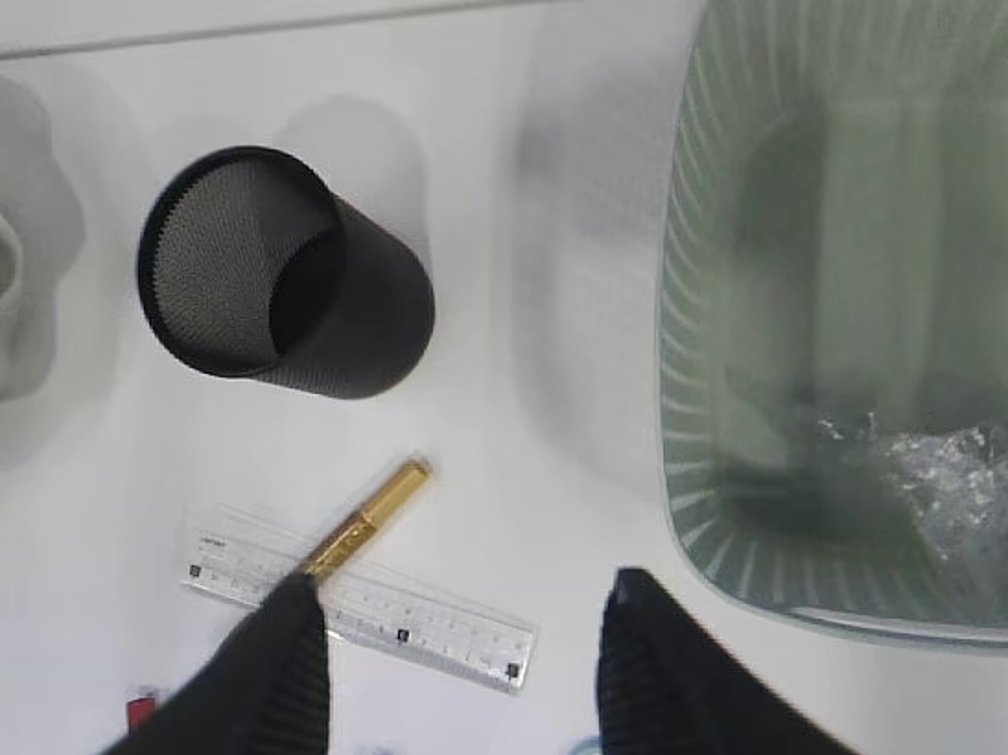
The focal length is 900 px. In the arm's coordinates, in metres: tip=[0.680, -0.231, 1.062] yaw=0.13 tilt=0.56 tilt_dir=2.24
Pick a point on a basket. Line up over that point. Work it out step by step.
Basket: at (695, 352)
Where the gripper would land: (642, 493)
Gap right in the image ≈ 0.023 m
Gap up in the image ≈ 0.055 m
Image right, in the arm's axes = (cos(yaw), sin(yaw)) = (cos(0.13), sin(0.13)) = (0.992, 0.130)
Image up, in the arm's axes = (-sin(yaw), cos(yaw)) = (-0.130, 0.992)
Move = gap right × image right + gap up × image up = 0.023 × (0.992, 0.130) + 0.055 × (-0.130, 0.992) = (0.016, 0.058) m
New position = tip + move = (0.680, -0.231) + (0.016, 0.058) = (0.696, -0.173) m
Distance to move = √(0.016² + 0.058²) = 0.060 m
Lined up before the move (within 0.02 m)? 0.060 ≥ 0.02, so no
